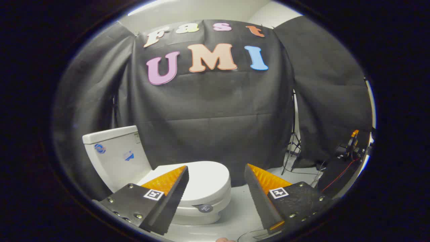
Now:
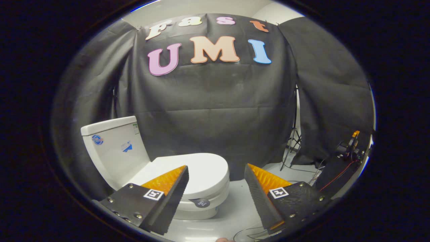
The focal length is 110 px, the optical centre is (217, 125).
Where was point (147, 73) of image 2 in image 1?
[147, 82]
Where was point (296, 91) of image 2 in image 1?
[293, 95]
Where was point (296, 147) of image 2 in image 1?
[296, 151]
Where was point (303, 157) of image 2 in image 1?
[304, 160]
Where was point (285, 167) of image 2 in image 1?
[286, 171]
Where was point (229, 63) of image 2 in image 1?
[227, 71]
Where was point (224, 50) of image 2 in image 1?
[221, 58]
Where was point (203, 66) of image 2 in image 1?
[202, 74]
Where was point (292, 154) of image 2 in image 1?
[292, 158]
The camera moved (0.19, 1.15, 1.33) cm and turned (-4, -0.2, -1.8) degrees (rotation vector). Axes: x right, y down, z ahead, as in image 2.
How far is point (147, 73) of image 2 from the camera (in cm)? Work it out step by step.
Match in image 1: (147, 82)
Lens distortion: too large to triangulate
Depth ~ 70.3 cm
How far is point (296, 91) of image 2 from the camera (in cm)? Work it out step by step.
Match in image 1: (293, 95)
Lens distortion: too large to triangulate
Depth ~ 75.2 cm
